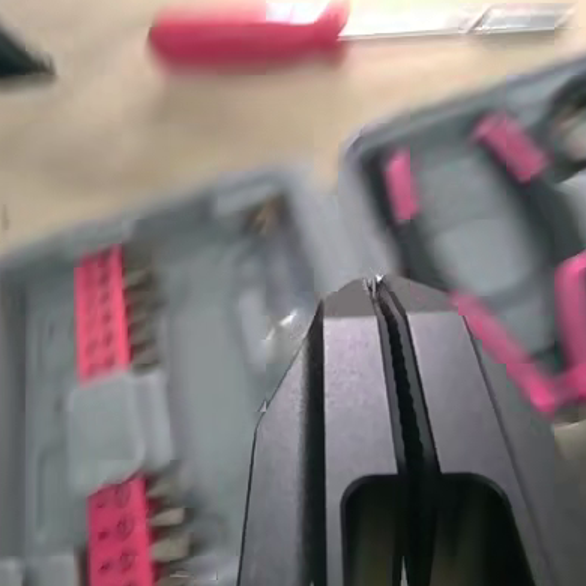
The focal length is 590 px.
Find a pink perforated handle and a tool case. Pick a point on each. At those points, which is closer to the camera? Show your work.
Pink perforated handle: at (265, 33), depth ≈ 25.2 cm
Tool case: at (135, 392), depth ≈ 17.0 cm
Compare the depths: 17.0 < 25.2
Closer: tool case
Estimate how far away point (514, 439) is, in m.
0.06
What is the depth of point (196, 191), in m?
0.20
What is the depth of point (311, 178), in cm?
19.6
